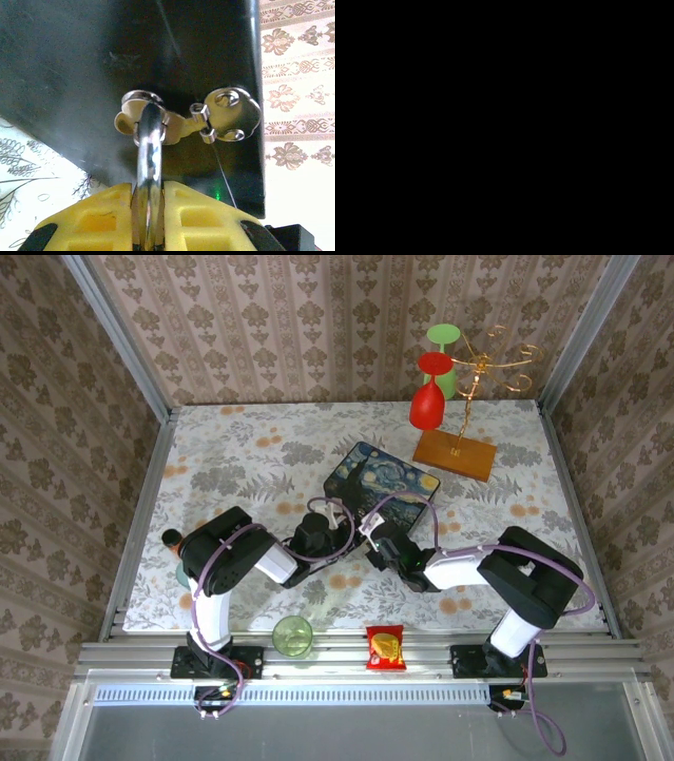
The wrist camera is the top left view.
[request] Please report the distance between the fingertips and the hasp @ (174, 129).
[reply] 1.4 inches
